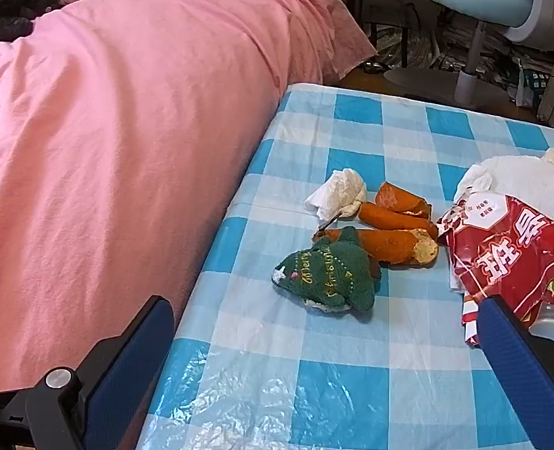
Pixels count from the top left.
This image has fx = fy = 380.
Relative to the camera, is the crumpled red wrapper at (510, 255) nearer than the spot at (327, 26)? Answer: yes
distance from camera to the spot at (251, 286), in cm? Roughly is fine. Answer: Looks like 26 centimetres.
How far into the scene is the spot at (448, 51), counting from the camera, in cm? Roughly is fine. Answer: Roughly 131 centimetres from the viewpoint.
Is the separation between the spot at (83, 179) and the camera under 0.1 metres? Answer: no
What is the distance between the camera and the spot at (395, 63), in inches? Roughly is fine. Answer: That's 54 inches.
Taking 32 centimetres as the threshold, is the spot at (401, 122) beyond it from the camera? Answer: yes
